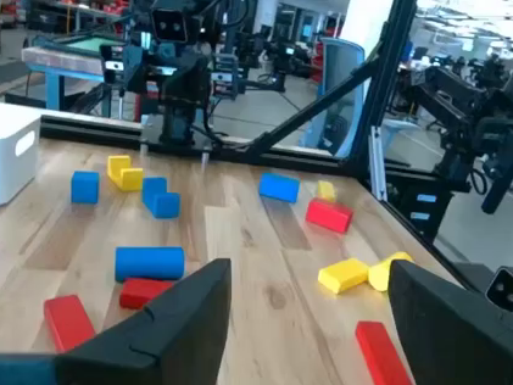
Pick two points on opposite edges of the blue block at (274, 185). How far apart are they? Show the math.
Physical size ≈ 6.3 cm
Opposite edges: (259, 182), (297, 191)
Size in pixels = √((297 − 259)² + (191 − 182)²) = 39 px
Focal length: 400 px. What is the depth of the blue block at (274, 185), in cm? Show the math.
Distance from the camera = focal length × physical size ÷ size in pixels = 400 × 6.3 ÷ 39 = 64.6 cm
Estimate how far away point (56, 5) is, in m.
3.68
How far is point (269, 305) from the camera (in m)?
0.39
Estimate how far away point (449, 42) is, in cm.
376.1
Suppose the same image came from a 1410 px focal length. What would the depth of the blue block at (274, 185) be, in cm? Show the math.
Distance from the camera = focal length × physical size ÷ size in pixels = 1410 × 6.3 ÷ 39 = 227.8 cm
